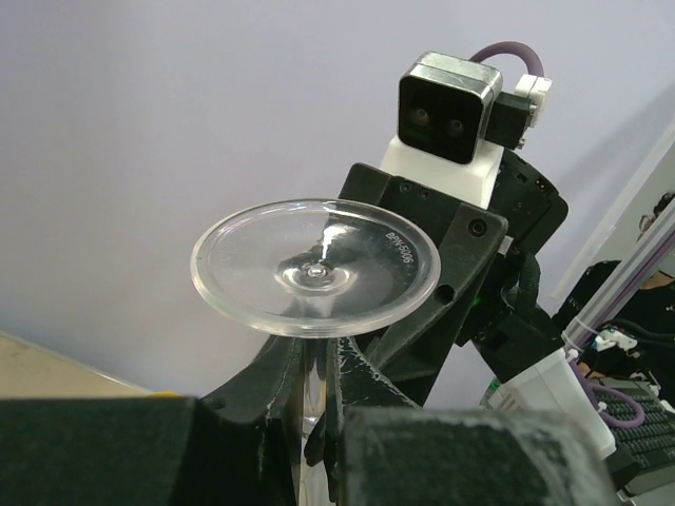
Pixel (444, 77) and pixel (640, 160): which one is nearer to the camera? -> pixel (444, 77)
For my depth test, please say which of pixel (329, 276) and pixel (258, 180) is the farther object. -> pixel (258, 180)
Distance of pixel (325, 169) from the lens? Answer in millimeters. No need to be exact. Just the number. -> 613
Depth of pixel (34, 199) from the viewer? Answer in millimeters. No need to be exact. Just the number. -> 633
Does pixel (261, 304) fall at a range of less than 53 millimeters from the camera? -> No.
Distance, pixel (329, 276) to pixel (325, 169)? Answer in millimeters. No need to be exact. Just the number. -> 519
